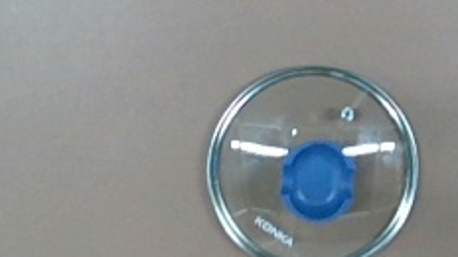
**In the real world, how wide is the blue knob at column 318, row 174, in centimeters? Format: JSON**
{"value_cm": 5.2}

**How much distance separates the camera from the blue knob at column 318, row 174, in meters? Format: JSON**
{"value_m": 0.571}

